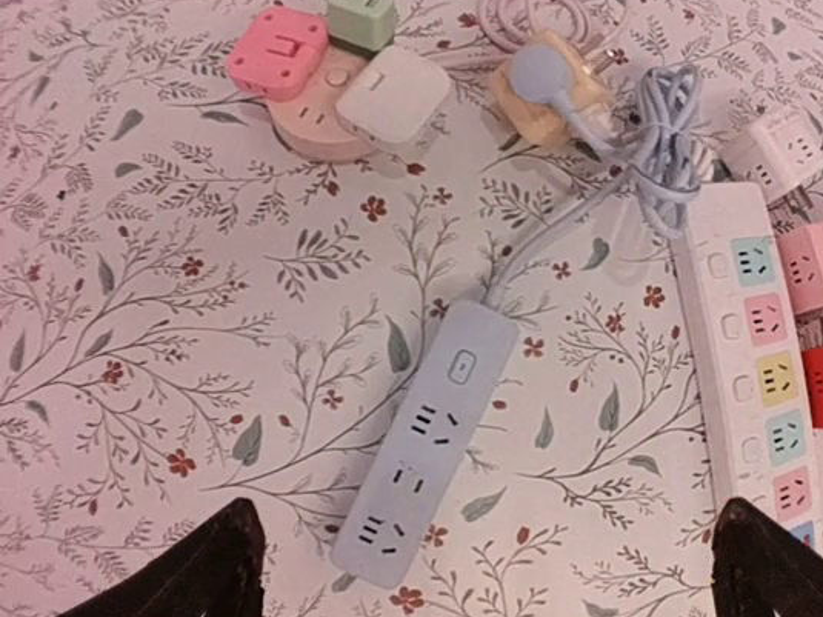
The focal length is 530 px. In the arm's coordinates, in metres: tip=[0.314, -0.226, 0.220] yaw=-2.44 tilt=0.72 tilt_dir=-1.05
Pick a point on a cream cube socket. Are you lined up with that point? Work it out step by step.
Cream cube socket: at (539, 122)
Spot straight below the gripper: (433, 456)
Error right in the picture ≈ 0.057 m
Error up in the picture ≈ 0.196 m
Picture right, in the arm's axes = (cos(yaw), sin(yaw)) = (cos(-2.44), sin(-2.44)) = (-0.764, -0.645)
Picture up, in the arm's axes = (-sin(yaw), cos(yaw)) = (0.645, -0.764)
Move = error right · picture right + error up · picture up = 0.057 · (-0.764, -0.645) + 0.196 · (0.645, -0.764) = (0.083, -0.187) m
Target = tip + move = (0.314, -0.226) + (0.083, -0.187) = (0.397, -0.413) m
Length of the move = √(0.083² + (-0.187)²) = 0.205 m
Lined up (within 0.02 m)? 0.205 ≥ 0.02, so no
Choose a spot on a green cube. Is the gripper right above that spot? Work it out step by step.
Green cube: at (360, 10)
Spot straight below the gripper: (433, 456)
Error right in the picture ≈ -0.058 m
Error up in the picture ≈ 0.256 m
Picture right, in the arm's axes = (cos(yaw), sin(yaw)) = (cos(-2.44), sin(-2.44)) = (-0.764, -0.645)
Picture up, in the arm's axes = (-sin(yaw), cos(yaw)) = (0.645, -0.764)
Move = error right · picture right + error up · picture up = -0.058 · (-0.764, -0.645) + 0.256 · (0.645, -0.764) = (0.209, -0.158) m
Target = tip + move = (0.314, -0.226) + (0.209, -0.158) = (0.523, -0.384) m
Length of the move = √(0.209² + (-0.158)²) = 0.262 m
Lined up (within 0.02 m)? 0.262 ≥ 0.02, so no
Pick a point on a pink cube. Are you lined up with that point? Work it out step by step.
Pink cube: at (274, 59)
Spot straight below the gripper: (433, 456)
Error right in the picture ≈ -0.114 m
Error up in the picture ≈ 0.237 m
Picture right, in the arm's axes = (cos(yaw), sin(yaw)) = (cos(-2.44), sin(-2.44)) = (-0.764, -0.645)
Picture up, in the arm's axes = (-sin(yaw), cos(yaw)) = (0.645, -0.764)
Move = error right · picture right + error up · picture up = -0.114 · (-0.764, -0.645) + 0.237 · (0.645, -0.764) = (0.240, -0.108) m
Target = tip + move = (0.314, -0.226) + (0.240, -0.108) = (0.554, -0.334) m
Length of the move = √(0.240² + (-0.108)²) = 0.263 m
Lined up (within 0.02 m)? 0.263 ≥ 0.02, so no
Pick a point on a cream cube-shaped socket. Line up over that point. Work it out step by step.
Cream cube-shaped socket: at (777, 153)
Spot straight below the gripper: (433, 456)
Error right in the picture ≈ 0.237 m
Error up in the picture ≈ 0.197 m
Picture right, in the arm's axes = (cos(yaw), sin(yaw)) = (cos(-2.44), sin(-2.44)) = (-0.764, -0.645)
Picture up, in the arm's axes = (-sin(yaw), cos(yaw)) = (0.645, -0.764)
Move = error right · picture right + error up · picture up = 0.237 · (-0.764, -0.645) + 0.197 · (0.645, -0.764) = (-0.054, -0.303) m
Target = tip + move = (0.314, -0.226) + (-0.054, -0.303) = (0.260, -0.529) m
Length of the move = √((-0.054)² + (-0.303)²) = 0.308 m
Lined up before moving (within 0.02 m)? 0.308 ≥ 0.02, so no
